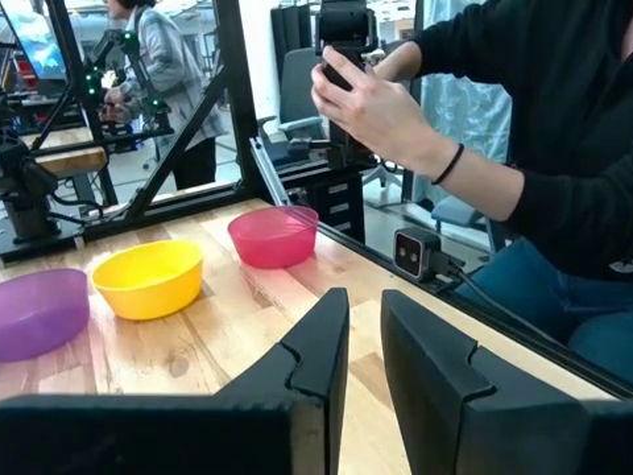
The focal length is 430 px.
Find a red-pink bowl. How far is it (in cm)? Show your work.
Location: (286, 239)
Opposite edges: (233, 242), (315, 234)
Apparent size = √((315 - 233)² + (242 - 234)²) = 82 px
Real size ≈ 10.3 cm
Distance = focal length × real size / apparent size = 430 × 10.3 / 82 = 54.0 cm
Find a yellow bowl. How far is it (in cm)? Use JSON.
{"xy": [145, 271], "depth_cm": 52.3}
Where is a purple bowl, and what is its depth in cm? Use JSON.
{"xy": [11, 323], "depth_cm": 37.9}
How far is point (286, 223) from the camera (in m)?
0.611
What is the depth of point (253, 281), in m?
0.500
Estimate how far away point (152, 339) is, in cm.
41.0
